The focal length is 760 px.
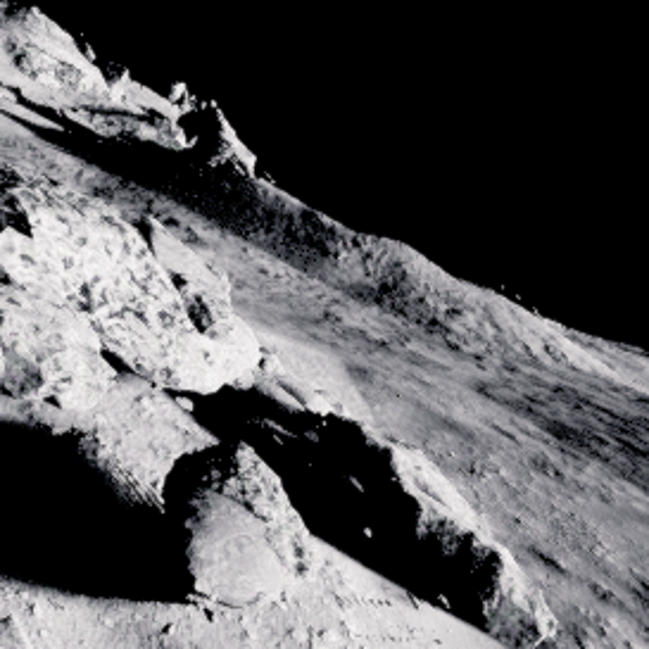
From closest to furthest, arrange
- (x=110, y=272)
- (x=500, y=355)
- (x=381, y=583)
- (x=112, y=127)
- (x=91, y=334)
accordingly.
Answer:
(x=91, y=334), (x=110, y=272), (x=381, y=583), (x=500, y=355), (x=112, y=127)

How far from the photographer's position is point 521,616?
4.56m

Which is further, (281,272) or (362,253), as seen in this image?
(362,253)

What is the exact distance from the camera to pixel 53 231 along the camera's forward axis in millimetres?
3357

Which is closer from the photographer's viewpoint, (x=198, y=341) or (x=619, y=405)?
(x=198, y=341)

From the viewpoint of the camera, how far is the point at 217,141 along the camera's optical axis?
3893cm

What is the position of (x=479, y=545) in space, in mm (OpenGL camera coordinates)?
(857, -1288, -4501)

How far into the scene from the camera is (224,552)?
9.52 feet

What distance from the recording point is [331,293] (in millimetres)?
25467

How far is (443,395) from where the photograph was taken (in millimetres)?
11168

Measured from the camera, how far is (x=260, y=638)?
10.0 ft

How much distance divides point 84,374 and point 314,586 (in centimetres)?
158

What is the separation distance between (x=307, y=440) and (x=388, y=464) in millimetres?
530

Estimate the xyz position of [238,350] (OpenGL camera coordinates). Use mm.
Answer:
(-594, -186, -5067)

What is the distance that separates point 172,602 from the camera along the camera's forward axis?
9.72ft

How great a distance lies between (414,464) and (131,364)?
2.27 meters

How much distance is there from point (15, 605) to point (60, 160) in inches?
1305

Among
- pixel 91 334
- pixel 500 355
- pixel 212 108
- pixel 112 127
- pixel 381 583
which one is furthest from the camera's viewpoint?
pixel 112 127

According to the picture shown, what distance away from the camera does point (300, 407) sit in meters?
5.36

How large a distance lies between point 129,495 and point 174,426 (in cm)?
100

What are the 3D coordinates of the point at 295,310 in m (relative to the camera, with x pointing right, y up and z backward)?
(-0.75, 0.27, -17.47)

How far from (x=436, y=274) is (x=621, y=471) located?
25092mm

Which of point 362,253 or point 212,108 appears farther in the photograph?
point 212,108
